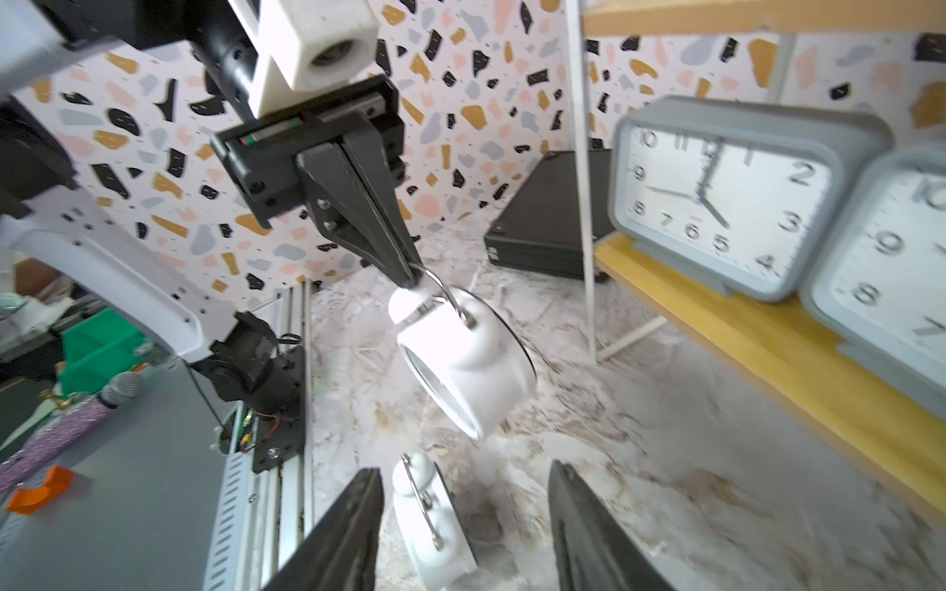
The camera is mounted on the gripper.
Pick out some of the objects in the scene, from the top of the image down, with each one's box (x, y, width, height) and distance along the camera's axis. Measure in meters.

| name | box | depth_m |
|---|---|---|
| gray alarm clock | [609, 97, 283, 205] | 0.215 |
| black box | [484, 150, 129, 129] | 0.532 |
| green plastic bin | [59, 309, 86, 86] | 0.720 |

